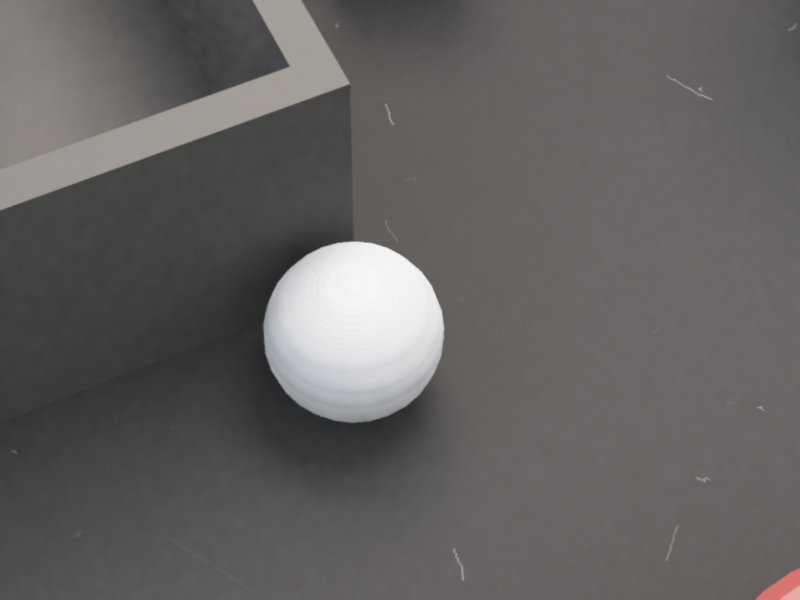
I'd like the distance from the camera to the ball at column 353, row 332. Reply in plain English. The distance between the lens and the ball at column 353, row 332 is 402 mm.
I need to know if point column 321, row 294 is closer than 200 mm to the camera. No.
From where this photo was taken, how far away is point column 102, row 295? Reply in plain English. Seen from the camera, point column 102, row 295 lies at a depth of 410 mm.
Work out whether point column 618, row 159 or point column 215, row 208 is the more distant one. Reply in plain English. Between point column 618, row 159 and point column 215, row 208, the greater distance from the camera belongs to point column 618, row 159.
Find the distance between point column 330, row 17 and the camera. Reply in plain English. The z-distance from the camera to point column 330, row 17 is 498 mm.
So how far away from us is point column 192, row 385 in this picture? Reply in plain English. Looking through the camera, point column 192, row 385 is about 438 mm away.
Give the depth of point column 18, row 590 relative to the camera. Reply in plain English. Point column 18, row 590 lies at roughly 410 mm from the camera.
